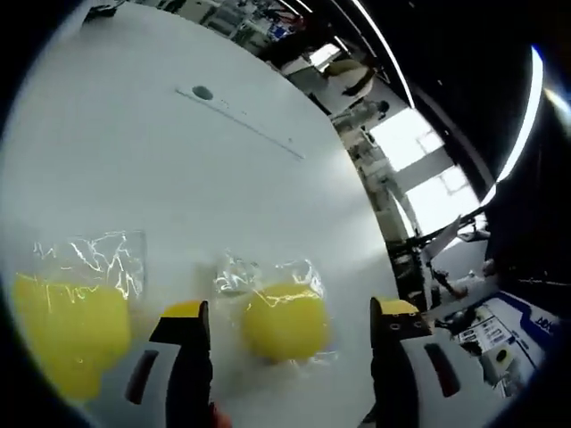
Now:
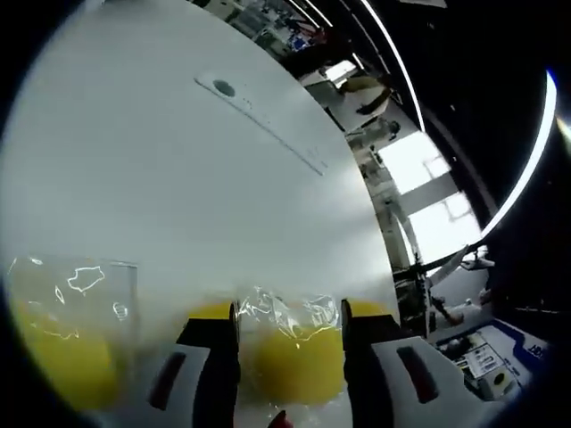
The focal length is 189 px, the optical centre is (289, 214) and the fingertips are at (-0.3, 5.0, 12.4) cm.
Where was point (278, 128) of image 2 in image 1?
[258, 123]
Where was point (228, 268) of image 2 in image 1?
[221, 241]
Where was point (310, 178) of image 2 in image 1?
[295, 167]
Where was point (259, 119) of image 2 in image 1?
[238, 116]
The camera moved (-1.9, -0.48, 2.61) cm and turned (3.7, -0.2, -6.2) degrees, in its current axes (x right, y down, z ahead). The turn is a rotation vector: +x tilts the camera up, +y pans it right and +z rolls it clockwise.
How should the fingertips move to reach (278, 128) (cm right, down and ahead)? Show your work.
In image 1: (258, 123)
Lens distortion: small
Without the rotation = (258, 123) rotated by (-3.7, 0.2, 6.2) degrees = (269, 135)
Disparity in x = 269 - 278 = -9 px, too small to triangulate
Depth: about 30.5 cm
Right of the camera: about -1.8 cm
Down from the camera: about -14.8 cm
From the fingertips = (right, down, depth) - fingertips = (-1.8, -14.8, 30.5) - (-0.3, 5.0, 12.4) = (-1.5, -19.8, 18.1) cm
Between the fingers? no
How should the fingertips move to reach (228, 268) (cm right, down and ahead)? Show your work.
In image 1: (221, 241)
Lens distortion: too large to triangulate
Depth: about 13.3 cm
Right of the camera: about -4.6 cm
Down from the camera: about 4.1 cm
From the fingertips = (right, down, depth) - fingertips = (-4.6, 4.1, 13.3) - (-0.3, 5.0, 12.4) = (-4.3, -0.9, 0.9) cm
Between the fingers? maybe
